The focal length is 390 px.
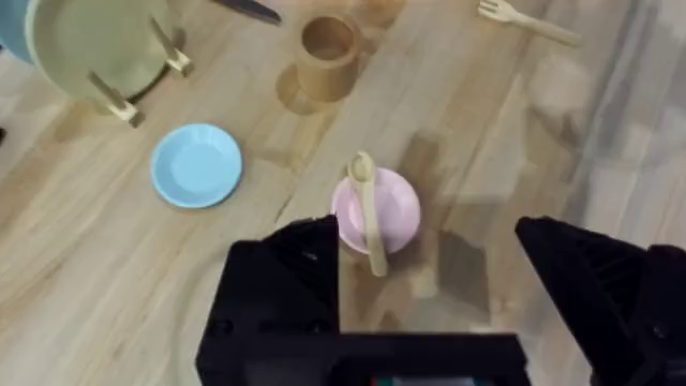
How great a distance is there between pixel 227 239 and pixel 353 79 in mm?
188

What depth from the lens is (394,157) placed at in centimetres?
37.0

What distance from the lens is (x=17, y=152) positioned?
35.2 cm

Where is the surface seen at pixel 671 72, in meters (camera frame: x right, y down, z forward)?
(0.349, -0.131, 0.410)

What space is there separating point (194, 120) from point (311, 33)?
135 millimetres

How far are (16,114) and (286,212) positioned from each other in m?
0.268

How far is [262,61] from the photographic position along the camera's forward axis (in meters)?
0.389

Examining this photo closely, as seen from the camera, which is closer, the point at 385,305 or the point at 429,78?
the point at 385,305

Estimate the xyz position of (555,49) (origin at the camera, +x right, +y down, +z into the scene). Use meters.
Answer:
(0.227, -0.155, 0.410)

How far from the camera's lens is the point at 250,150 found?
36.4 cm

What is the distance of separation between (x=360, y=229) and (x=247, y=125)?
0.479 feet

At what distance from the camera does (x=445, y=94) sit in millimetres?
390

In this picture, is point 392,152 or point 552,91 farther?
point 552,91

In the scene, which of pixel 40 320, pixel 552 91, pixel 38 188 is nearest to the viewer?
pixel 40 320

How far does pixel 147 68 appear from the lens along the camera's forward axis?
1.165 feet

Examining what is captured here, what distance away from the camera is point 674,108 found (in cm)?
39.9

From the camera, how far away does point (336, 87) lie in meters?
0.360
